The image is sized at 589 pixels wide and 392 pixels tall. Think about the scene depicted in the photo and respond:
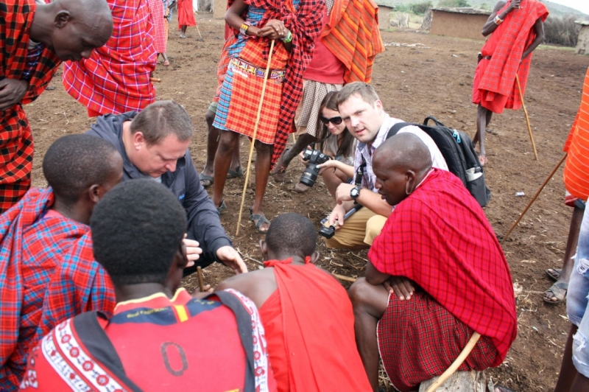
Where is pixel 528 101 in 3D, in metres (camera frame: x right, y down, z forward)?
(4.60, -1.86, 9.12)

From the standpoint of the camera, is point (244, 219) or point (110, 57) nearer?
point (110, 57)

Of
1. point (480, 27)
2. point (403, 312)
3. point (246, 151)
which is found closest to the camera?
point (403, 312)

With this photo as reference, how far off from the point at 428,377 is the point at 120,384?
5.51ft

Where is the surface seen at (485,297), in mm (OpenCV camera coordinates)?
(909, 482, 2205)

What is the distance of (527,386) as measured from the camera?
2754 millimetres

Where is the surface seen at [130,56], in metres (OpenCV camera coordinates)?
(-1.19, -1.01, 3.37)

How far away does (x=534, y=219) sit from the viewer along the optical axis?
4.74 metres

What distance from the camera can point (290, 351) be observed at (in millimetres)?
1723

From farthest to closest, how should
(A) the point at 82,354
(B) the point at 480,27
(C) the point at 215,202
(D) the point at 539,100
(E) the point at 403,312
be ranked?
1. (B) the point at 480,27
2. (D) the point at 539,100
3. (C) the point at 215,202
4. (E) the point at 403,312
5. (A) the point at 82,354

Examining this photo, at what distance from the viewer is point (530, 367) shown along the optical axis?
2889mm

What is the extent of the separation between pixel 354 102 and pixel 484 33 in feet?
13.5

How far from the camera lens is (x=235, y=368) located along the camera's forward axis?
1.32m

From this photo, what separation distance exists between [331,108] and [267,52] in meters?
0.71

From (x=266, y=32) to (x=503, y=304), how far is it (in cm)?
261

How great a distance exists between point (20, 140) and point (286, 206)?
2.39 m

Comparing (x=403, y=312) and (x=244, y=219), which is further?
(x=244, y=219)

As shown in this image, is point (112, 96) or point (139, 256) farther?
point (112, 96)

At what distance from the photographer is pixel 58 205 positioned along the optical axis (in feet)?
6.07

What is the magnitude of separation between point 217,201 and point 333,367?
2.50 metres

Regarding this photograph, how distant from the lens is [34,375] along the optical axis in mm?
1211

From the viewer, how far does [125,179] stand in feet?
8.07

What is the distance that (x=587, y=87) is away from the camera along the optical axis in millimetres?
2799
